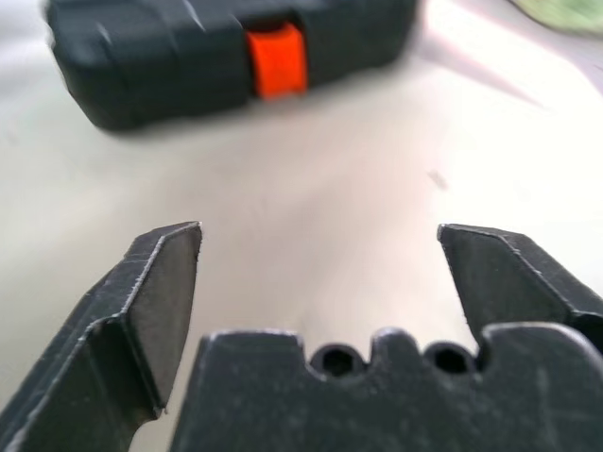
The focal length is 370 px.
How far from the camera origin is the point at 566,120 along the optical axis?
22.7 centimetres

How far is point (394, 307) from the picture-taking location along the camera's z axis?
14.7 cm

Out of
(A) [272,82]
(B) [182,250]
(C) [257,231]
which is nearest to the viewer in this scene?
(B) [182,250]

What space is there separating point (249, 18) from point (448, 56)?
0.141 meters

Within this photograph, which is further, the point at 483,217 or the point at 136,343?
the point at 483,217

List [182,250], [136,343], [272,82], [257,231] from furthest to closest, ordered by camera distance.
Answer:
[272,82], [257,231], [182,250], [136,343]

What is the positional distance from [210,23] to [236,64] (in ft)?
0.077

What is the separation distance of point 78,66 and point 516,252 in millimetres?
204

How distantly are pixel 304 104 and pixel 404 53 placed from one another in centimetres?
8.2

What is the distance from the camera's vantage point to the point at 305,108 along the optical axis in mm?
224

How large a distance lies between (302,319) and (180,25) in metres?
0.158

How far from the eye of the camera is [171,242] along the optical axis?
79 mm

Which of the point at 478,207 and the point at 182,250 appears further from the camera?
the point at 478,207

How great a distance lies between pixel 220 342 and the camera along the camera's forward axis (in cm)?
5.3

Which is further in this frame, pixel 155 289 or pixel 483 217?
pixel 483 217

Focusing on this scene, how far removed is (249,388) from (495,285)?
5.7 cm

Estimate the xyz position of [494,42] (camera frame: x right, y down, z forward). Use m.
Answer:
(0.138, -0.131, 0.266)

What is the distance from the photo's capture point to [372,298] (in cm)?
14.9

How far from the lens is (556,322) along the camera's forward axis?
0.205 feet

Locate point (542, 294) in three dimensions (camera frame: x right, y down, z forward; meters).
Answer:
(0.042, 0.012, 0.065)

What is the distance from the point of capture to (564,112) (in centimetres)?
23.1

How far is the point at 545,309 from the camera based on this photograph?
64mm

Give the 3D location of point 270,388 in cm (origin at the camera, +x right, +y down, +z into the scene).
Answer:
(-0.4, 2.1, 4.8)
